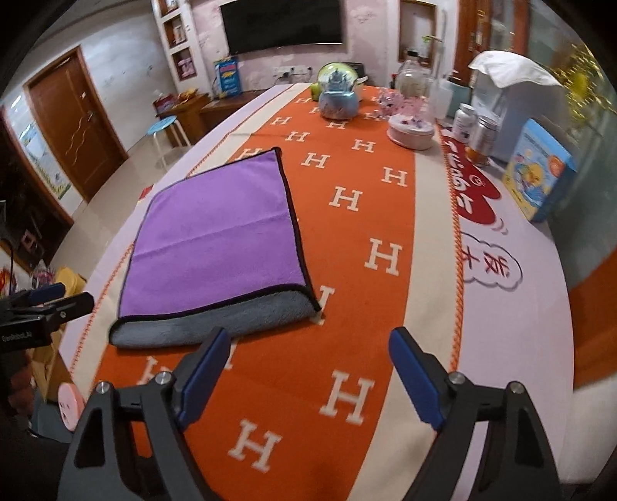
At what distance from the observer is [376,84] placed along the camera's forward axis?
5.082 feet

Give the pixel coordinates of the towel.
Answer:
(216,239)

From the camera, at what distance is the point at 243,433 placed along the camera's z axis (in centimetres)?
19.0

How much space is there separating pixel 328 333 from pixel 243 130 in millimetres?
543

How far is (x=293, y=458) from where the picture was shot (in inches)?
6.91

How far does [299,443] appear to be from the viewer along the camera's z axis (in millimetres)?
184

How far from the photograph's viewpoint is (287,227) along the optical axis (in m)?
0.324

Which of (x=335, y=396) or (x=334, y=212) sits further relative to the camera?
(x=334, y=212)

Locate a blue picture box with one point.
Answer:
(540, 170)

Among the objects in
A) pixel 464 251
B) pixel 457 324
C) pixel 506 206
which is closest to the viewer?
pixel 457 324

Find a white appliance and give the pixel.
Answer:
(509, 89)

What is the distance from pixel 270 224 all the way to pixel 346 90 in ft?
1.347

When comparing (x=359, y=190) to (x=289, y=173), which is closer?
(x=359, y=190)

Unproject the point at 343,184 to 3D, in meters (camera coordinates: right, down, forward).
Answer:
(0.055, -0.134, 0.373)

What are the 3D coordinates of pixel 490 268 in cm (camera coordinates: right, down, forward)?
(26.1, 0.5, 26.8)

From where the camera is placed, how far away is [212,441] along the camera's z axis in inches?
7.27

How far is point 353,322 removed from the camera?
0.250 meters

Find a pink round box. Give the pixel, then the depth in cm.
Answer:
[411,133], 40.0 cm

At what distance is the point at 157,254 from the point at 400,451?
0.421 meters

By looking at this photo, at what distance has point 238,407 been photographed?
0.207m

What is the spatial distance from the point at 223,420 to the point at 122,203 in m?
2.484

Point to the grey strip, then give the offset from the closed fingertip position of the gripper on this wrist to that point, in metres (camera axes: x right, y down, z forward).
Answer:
[216, 320], offset (-0.107, 0.027, 0.120)

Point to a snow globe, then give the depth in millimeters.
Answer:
(339, 93), 455 millimeters
